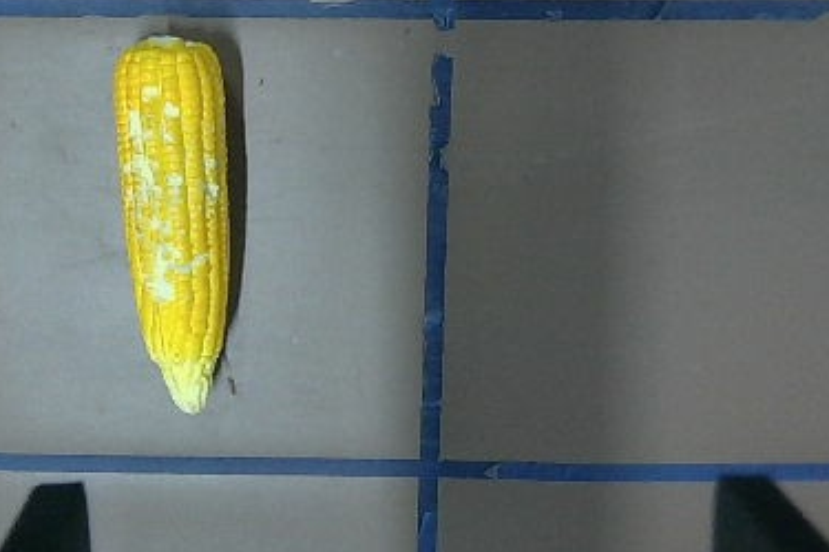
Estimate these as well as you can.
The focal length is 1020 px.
Measured at the fingertips, my distance to the corn at pixel 166,76 is thirteen inches.
